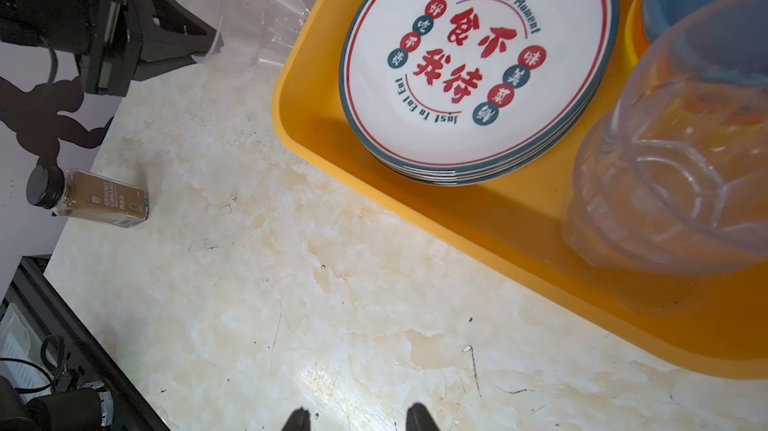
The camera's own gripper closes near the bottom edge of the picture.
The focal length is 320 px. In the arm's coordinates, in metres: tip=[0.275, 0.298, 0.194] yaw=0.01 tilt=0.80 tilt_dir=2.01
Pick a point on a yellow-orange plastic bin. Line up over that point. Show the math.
Yellow-orange plastic bin: pixel (732, 340)
Spot straight below the gripper: (444, 361)
Gap right in the image ≈ 0.147 m
Gap up in the image ≈ 0.018 m
Image right, in the arm's axes = (cos(yaw), sin(yaw)) = (cos(0.01), sin(0.01)) = (1.000, 0.010)
Image up, in the arm's axes = (-sin(yaw), cos(yaw)) = (-0.010, 1.000)
Move = gap right × image right + gap up × image up = 0.147 × (1.000, 0.010) + 0.018 × (-0.010, 1.000) = (0.147, 0.019) m
Goal = tip + move = (0.275, 0.298) + (0.147, 0.019) = (0.422, 0.317) m
Distance to move = √(0.147² + 0.019²) = 0.148 m
Lined up before moving (within 0.02 m)? 0.148 ≥ 0.02, so no
